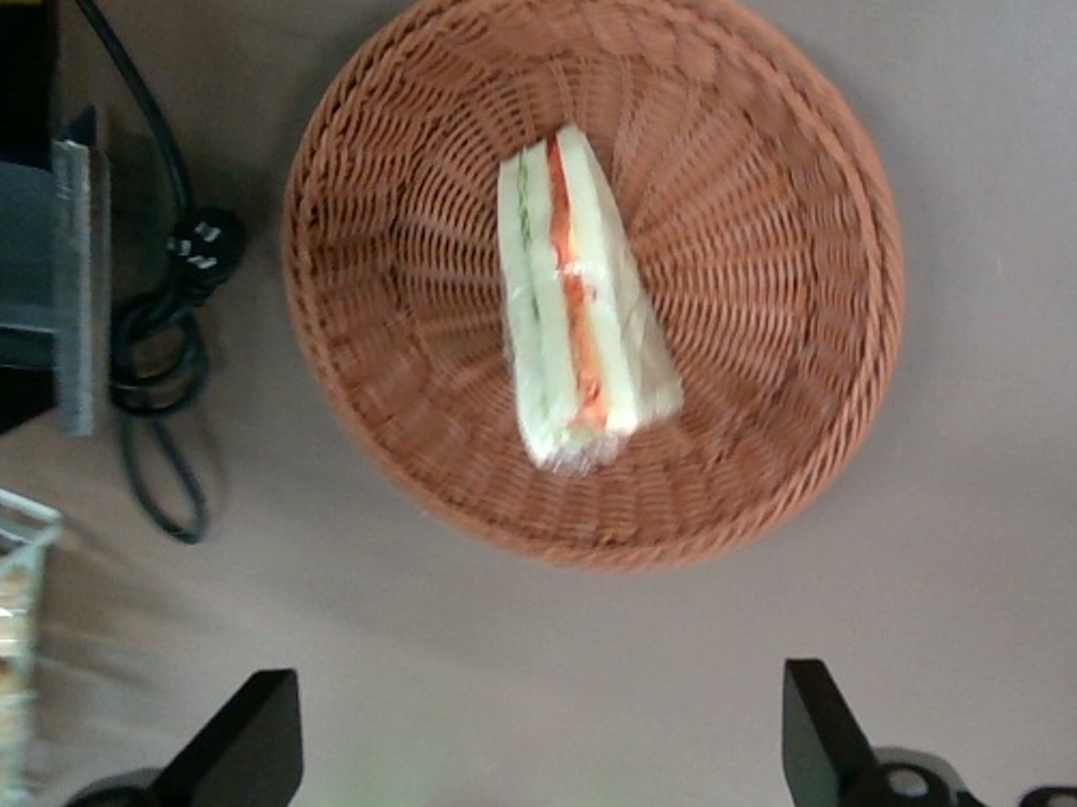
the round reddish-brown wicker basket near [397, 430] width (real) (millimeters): 286
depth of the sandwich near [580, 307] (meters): 0.346
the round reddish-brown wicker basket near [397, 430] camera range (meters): 0.442
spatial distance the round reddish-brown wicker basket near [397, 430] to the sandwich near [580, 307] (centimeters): 15.4
